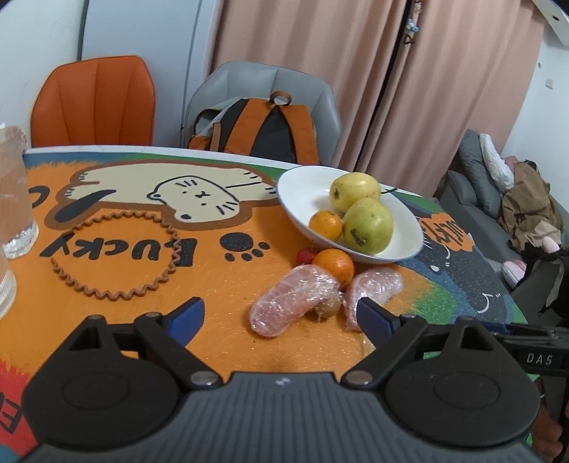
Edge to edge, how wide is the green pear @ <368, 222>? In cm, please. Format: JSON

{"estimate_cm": 5.8}

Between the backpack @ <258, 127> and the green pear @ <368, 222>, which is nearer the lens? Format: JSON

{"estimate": "green pear"}

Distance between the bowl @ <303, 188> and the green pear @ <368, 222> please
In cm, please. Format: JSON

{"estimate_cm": 12.4}

